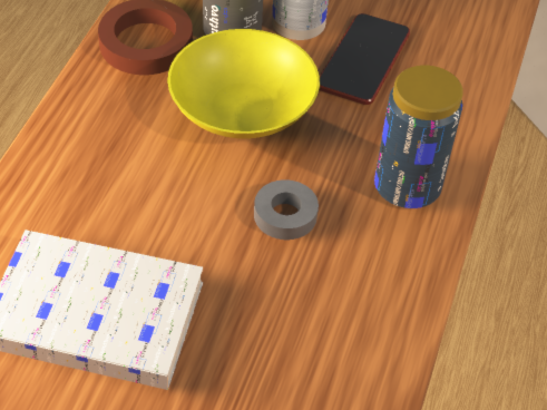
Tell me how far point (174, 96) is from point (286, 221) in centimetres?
20.1

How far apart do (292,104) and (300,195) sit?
0.146 meters

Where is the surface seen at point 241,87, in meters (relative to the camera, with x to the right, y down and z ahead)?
(-0.038, -0.139, 1.273)

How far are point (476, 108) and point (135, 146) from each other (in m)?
0.398

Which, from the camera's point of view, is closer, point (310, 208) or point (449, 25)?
point (310, 208)

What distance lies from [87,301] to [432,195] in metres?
0.383

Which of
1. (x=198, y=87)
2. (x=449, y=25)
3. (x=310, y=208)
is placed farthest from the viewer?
(x=449, y=25)

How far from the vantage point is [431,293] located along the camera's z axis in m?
1.096

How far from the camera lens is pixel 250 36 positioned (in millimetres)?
1280

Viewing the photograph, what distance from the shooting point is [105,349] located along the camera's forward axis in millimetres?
1003

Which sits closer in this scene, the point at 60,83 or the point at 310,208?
the point at 310,208

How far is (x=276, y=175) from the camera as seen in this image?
3.904 ft

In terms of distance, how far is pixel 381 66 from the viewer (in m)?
1.300

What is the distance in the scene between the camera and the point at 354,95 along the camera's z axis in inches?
49.83

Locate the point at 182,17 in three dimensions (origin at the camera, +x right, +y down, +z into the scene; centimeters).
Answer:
(-11.2, -23.1, 132.0)

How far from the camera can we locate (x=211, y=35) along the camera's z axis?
4.165 feet

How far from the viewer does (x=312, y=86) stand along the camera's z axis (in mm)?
1233

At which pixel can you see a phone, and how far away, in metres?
[363, 58], 1.308 metres
